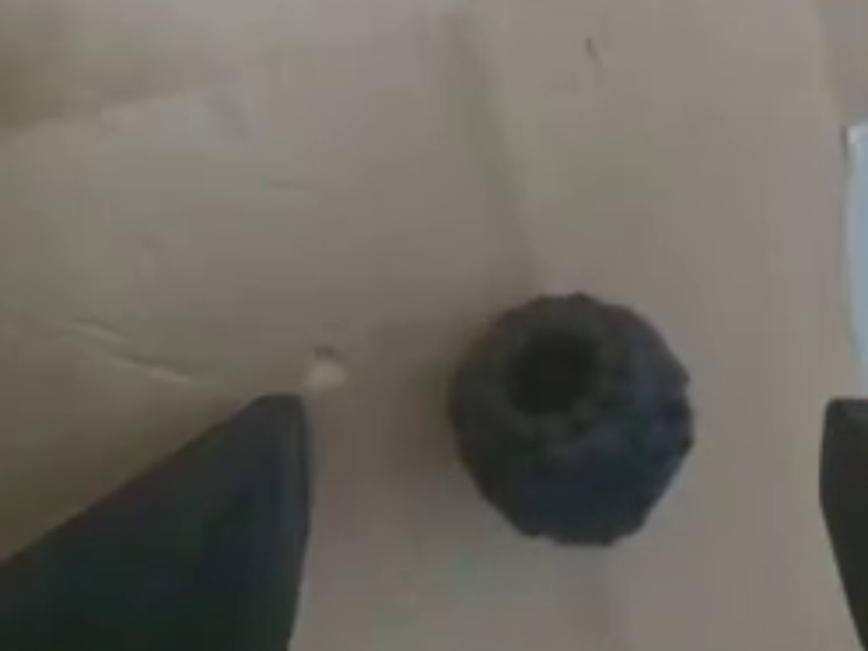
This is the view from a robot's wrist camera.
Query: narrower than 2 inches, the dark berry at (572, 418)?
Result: yes
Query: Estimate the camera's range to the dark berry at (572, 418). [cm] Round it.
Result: 11 centimeters
